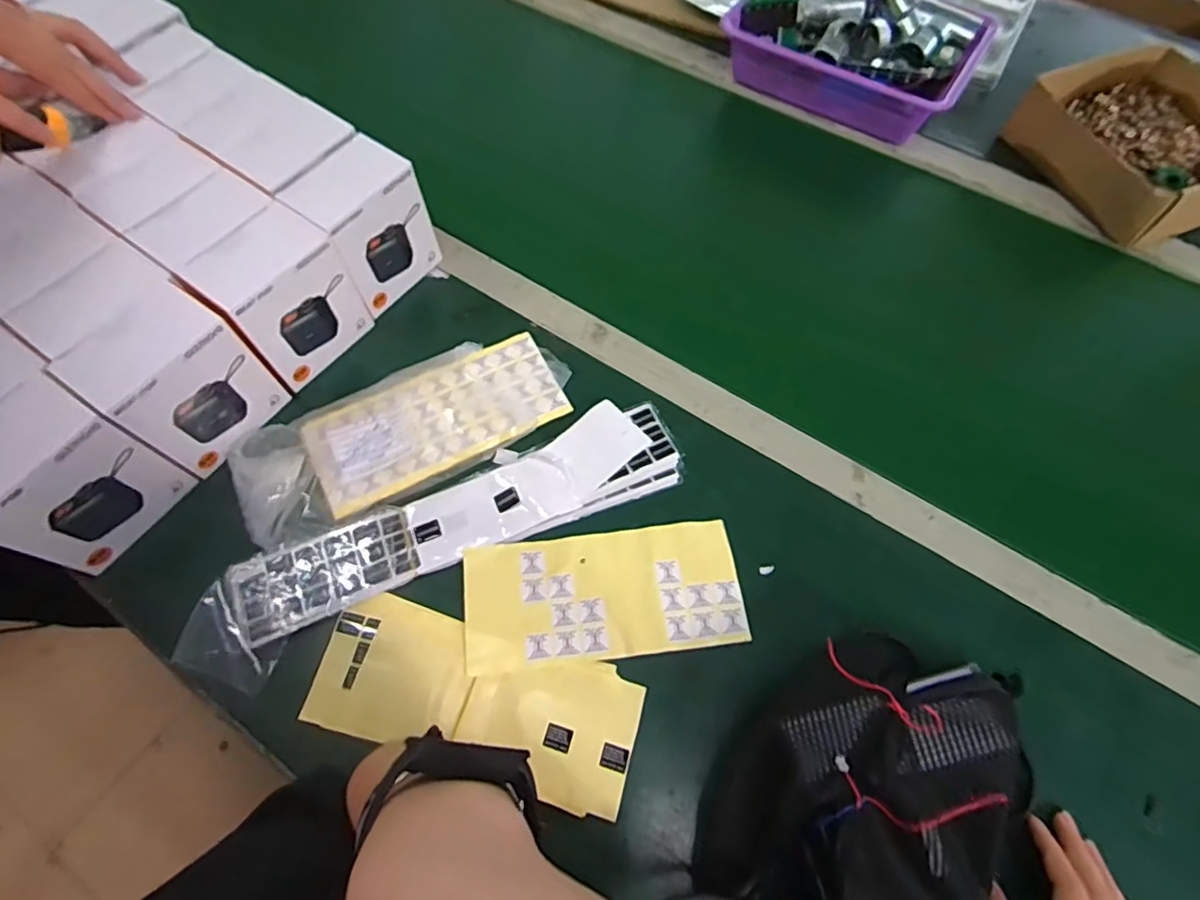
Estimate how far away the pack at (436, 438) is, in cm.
49.3
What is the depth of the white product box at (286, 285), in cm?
48.7
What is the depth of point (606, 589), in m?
0.434
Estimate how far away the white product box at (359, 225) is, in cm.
52.6
